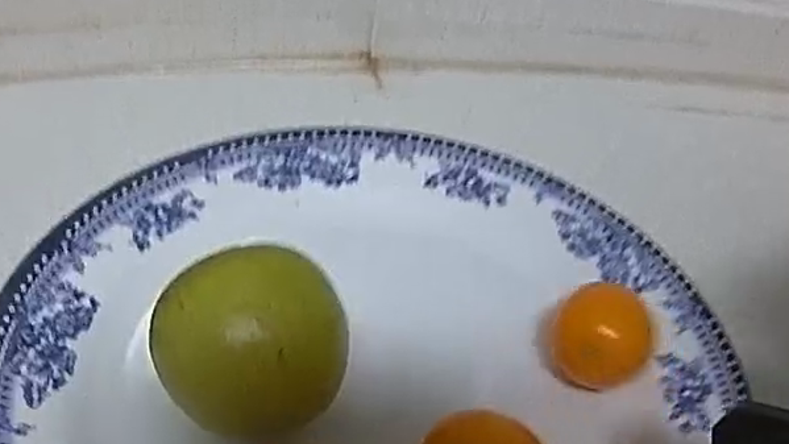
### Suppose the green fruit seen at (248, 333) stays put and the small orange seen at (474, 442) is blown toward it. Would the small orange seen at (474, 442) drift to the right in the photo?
no

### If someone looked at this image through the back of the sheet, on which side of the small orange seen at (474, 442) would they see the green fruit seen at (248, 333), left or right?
right

